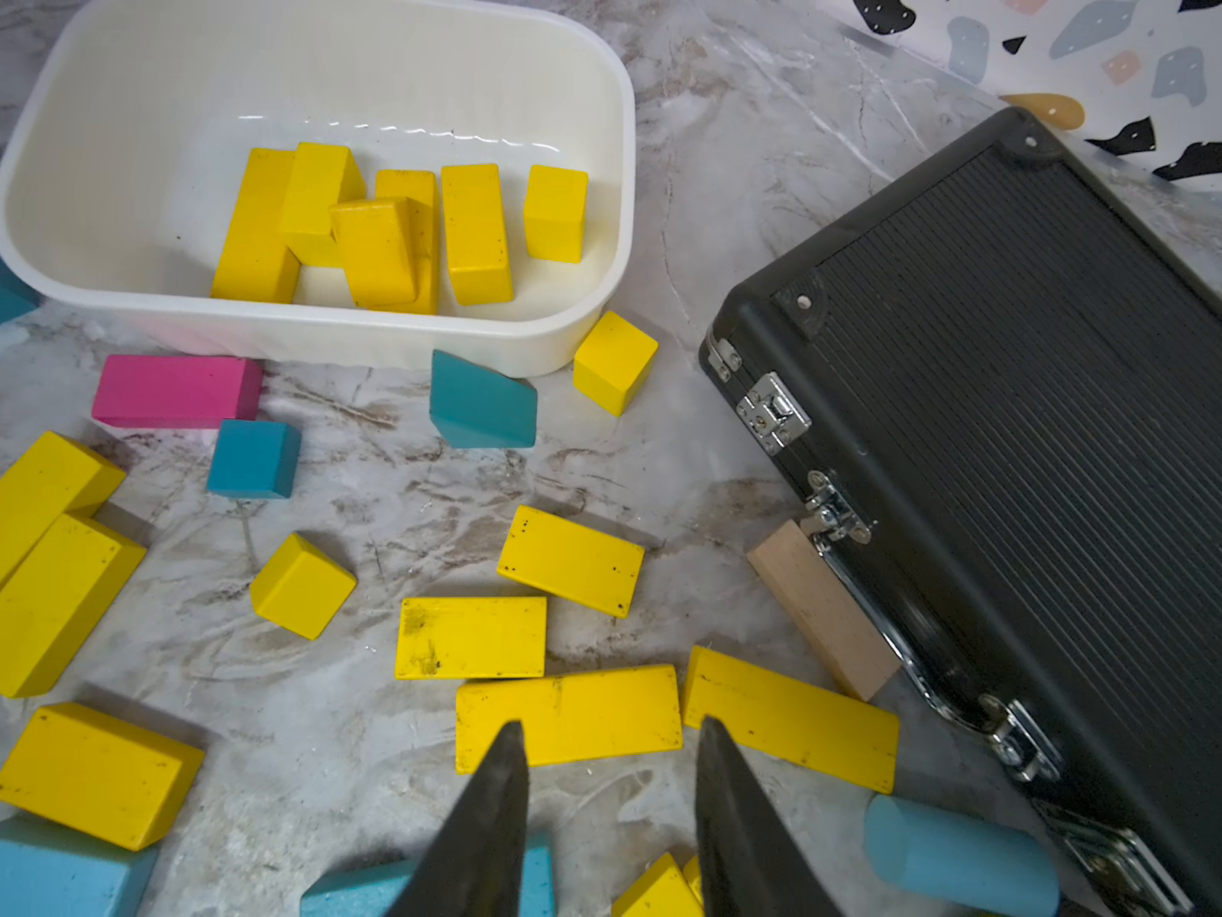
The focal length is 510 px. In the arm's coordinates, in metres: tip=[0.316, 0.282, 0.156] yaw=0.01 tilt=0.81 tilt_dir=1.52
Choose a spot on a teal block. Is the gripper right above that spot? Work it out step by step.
Teal block: pixel (483, 406)
Going straight down, the gripper lands at: (596, 698)
Offset right in the image ≈ -0.054 m
Offset up in the image ≈ 0.114 m
Image right, in the arm's axes = (cos(yaw), sin(yaw)) = (cos(0.01), sin(0.01)) = (1.000, 0.010)
Image up, in the arm's axes = (-sin(yaw), cos(yaw)) = (-0.010, 1.000)
Move = offset right × image right + offset up × image up = -0.054 × (1.000, 0.010) + 0.114 × (-0.010, 1.000) = (-0.055, 0.113) m
Goal = tip + move = (0.316, 0.282) + (-0.055, 0.113) = (0.261, 0.395) m
Length of the move = √((-0.055)² + 0.113²) = 0.126 m
Lined up (within 0.02 m)? 0.126 ≥ 0.02, so no
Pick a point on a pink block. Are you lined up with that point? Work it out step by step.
Pink block: pixel (158, 393)
Going straight down, the gripper lands at: (596, 698)
Offset right in the image ≈ -0.199 m
Offset up in the image ≈ 0.116 m
Image right, in the arm's axes = (cos(yaw), sin(yaw)) = (cos(0.01), sin(0.01)) = (1.000, 0.010)
Image up, in the arm's axes = (-sin(yaw), cos(yaw)) = (-0.010, 1.000)
Move = offset right × image right + offset up × image up = -0.199 × (1.000, 0.010) + 0.116 × (-0.010, 1.000) = (-0.200, 0.114) m
Goal = tip + move = (0.316, 0.282) + (-0.200, 0.114) = (0.116, 0.396) m
Length of the move = √((-0.200)² + 0.114²) = 0.230 m
Lined up (within 0.02 m)? 0.230 ≥ 0.02, so no
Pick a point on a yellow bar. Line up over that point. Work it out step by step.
Yellow bar: pixel (784, 717)
Going straight down, the gripper lands at: (596, 698)
Offset right in the image ≈ 0.080 m
Offset up in the image ≈ -0.007 m
Image right, in the arm's axes = (cos(yaw), sin(yaw)) = (cos(0.01), sin(0.01)) = (1.000, 0.010)
Image up, in the arm's axes = (-sin(yaw), cos(yaw)) = (-0.010, 1.000)
Move = offset right × image right + offset up × image up = 0.080 × (1.000, 0.010) + (-0.007) × (-0.010, 1.000) = (0.080, -0.006) m
Goal = tip + move = (0.316, 0.282) + (0.080, -0.006) = (0.396, 0.276) m
Length of the move = √(0.080² + (-0.006)²) = 0.080 m
Lined up before moving (within 0.02 m)? 0.080 ≥ 0.02, so no
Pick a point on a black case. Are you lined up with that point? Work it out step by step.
Black case: pixel (1069, 472)
Going straight down, the gripper lands at: (596, 698)
Offset right in the image ≈ 0.188 m
Offset up in the image ≈ 0.082 m
Image right, in the arm's axes = (cos(yaw), sin(yaw)) = (cos(0.01), sin(0.01)) = (1.000, 0.010)
Image up, in the arm's axes = (-sin(yaw), cos(yaw)) = (-0.010, 1.000)
Move = offset right × image right + offset up × image up = 0.188 × (1.000, 0.010) + 0.082 × (-0.010, 1.000) = (0.187, 0.084) m
Goal = tip + move = (0.316, 0.282) + (0.187, 0.084) = (0.503, 0.366) m
Length of the move = √(0.187² + 0.084²) = 0.205 m
Lined up (within 0.02 m)? 0.205 ≥ 0.02, so no
